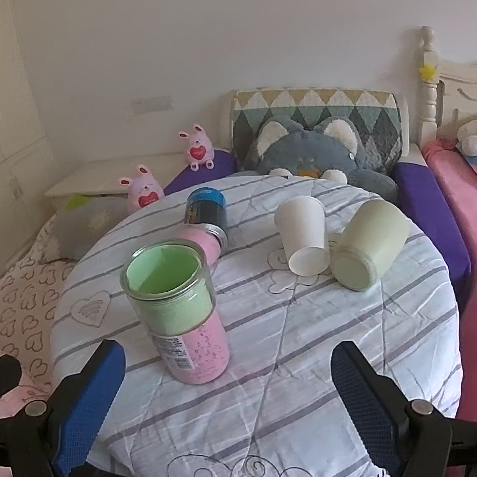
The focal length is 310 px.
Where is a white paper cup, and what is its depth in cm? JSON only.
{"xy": [303, 236], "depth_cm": 36.2}
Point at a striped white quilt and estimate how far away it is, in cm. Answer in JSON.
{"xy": [283, 372], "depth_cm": 28.2}
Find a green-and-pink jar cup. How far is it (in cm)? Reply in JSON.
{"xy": [182, 312], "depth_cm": 22.2}
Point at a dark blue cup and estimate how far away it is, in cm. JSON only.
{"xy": [206, 206], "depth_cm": 44.4}
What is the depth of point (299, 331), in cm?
31.8
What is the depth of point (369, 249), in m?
0.32
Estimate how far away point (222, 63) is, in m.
1.19
